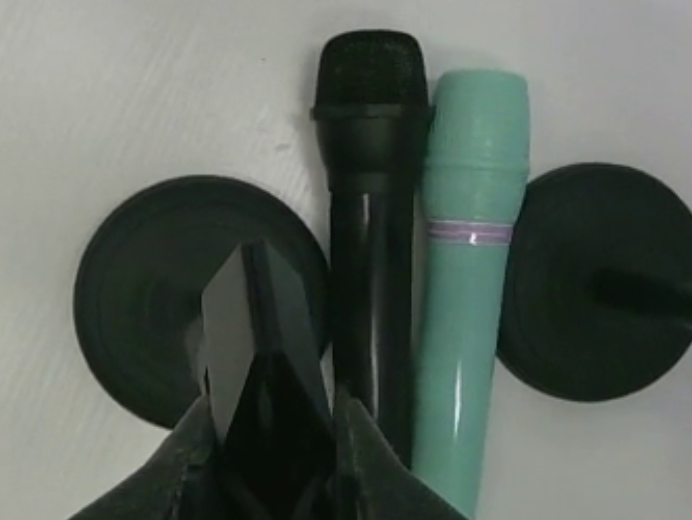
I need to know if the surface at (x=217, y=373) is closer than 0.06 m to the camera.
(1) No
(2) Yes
1
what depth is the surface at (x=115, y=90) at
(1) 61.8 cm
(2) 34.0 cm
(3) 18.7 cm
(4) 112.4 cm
2
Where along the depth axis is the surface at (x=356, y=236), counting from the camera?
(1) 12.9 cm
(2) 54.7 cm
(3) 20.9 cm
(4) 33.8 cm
4
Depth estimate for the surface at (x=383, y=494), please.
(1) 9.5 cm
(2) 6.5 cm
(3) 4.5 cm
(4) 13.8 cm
1
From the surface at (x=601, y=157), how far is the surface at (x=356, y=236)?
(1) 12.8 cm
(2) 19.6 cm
1
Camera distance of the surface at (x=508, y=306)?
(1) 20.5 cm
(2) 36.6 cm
2
